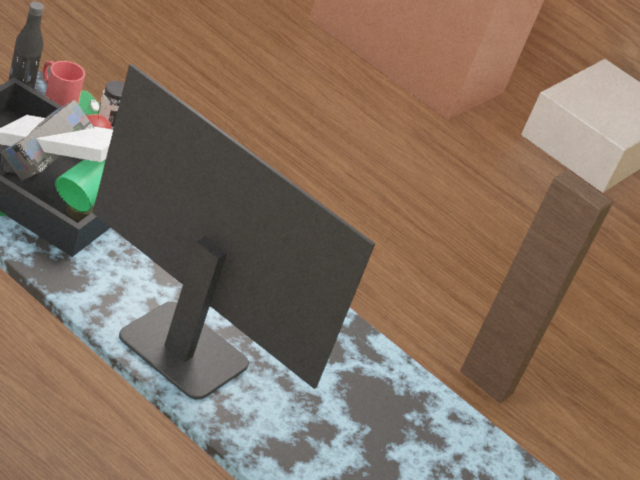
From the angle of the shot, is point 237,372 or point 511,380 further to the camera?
point 511,380

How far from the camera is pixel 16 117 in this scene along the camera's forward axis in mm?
3338

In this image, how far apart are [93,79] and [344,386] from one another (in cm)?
240.2

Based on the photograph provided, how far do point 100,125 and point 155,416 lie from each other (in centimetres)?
101.9

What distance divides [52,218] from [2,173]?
22.4 cm

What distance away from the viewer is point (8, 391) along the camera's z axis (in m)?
3.950

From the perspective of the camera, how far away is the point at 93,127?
319.3 centimetres

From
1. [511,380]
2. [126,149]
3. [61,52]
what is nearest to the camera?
[126,149]

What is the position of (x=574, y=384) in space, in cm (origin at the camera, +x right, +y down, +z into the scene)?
(77.2, 43.8, 461.4)

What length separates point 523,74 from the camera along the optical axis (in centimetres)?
593.7

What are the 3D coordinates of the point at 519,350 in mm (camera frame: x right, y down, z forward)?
(568, 315, 4329)

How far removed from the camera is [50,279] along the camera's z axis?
117.58 inches

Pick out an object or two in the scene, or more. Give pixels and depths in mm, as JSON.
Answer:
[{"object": "mug", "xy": [63, 81], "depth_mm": 3349}, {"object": "cup", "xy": [80, 184], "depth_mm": 3061}]

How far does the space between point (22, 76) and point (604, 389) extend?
2151 millimetres

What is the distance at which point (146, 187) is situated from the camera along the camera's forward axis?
111.23 inches

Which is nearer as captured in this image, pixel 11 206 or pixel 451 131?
pixel 11 206

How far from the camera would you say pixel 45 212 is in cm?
303.1

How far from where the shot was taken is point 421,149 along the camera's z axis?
5340mm
